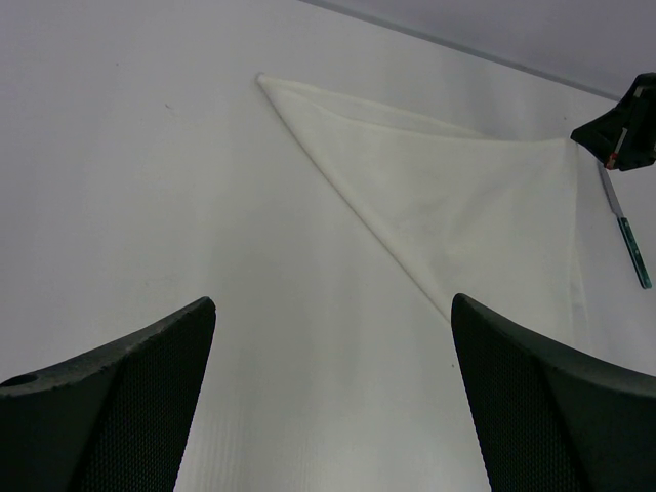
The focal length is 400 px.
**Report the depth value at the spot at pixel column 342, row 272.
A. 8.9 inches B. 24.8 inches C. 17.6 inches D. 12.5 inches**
C.

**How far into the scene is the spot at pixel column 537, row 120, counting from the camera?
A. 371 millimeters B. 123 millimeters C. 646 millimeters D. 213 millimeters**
C.

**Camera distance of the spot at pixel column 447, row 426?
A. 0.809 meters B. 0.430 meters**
B.

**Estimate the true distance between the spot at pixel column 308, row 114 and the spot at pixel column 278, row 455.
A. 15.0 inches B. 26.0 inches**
A.

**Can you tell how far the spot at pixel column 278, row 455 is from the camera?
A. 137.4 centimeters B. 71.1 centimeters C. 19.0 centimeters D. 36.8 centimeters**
D.

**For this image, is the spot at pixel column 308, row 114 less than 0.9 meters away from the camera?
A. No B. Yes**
B.

